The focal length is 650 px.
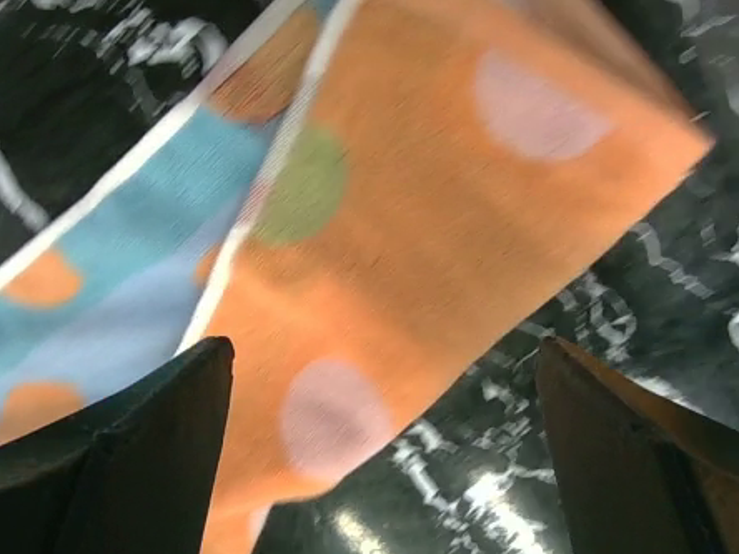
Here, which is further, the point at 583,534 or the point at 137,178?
the point at 137,178

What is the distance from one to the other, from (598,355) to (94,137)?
202mm

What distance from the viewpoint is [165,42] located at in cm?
21.3

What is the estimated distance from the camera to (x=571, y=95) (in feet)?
0.603

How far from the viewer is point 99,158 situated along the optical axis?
23.7 centimetres

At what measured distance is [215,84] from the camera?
0.706 feet

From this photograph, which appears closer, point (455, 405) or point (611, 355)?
point (611, 355)

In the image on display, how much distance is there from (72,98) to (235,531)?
0.200 meters

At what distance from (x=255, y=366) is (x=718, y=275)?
168mm

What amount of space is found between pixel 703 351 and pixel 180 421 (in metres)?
0.201

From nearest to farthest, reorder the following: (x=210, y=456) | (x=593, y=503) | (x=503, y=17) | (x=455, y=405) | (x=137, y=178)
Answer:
(x=593, y=503) → (x=210, y=456) → (x=503, y=17) → (x=137, y=178) → (x=455, y=405)

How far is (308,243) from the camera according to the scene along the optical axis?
219 mm

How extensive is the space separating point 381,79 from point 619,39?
0.069 m

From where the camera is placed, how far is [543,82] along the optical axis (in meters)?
0.184

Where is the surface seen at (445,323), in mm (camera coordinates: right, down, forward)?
(25, 16, 218)

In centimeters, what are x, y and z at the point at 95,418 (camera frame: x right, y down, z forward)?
(-4.1, 2.1, 10.0)

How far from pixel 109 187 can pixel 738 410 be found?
0.254 metres

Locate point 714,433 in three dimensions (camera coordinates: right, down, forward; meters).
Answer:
(0.049, 0.022, 0.090)

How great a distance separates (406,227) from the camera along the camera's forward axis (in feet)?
0.688

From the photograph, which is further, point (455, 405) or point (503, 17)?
point (455, 405)

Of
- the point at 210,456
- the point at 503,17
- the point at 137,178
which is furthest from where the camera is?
the point at 137,178

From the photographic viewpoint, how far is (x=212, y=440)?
13.8 centimetres

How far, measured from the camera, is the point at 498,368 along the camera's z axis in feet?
0.842
